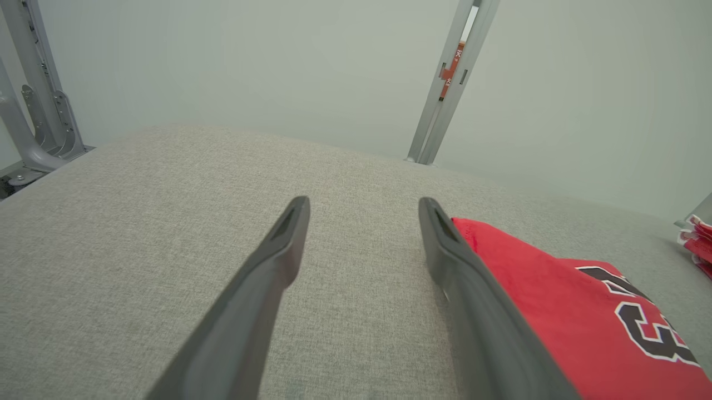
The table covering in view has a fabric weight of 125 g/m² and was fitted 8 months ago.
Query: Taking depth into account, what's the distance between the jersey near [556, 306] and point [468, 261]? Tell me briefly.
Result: Close to 18.8 centimetres.
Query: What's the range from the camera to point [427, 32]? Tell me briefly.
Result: It's roughly 61.1 centimetres from the lens.
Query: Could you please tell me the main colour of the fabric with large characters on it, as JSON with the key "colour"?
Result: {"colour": "red"}
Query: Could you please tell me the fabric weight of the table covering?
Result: 125 g/m²
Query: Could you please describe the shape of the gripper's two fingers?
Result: They are long and narrow with rounded tips.
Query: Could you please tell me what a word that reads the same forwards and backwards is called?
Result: A palindrome
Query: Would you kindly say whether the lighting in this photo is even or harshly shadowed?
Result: Fairly even and soft
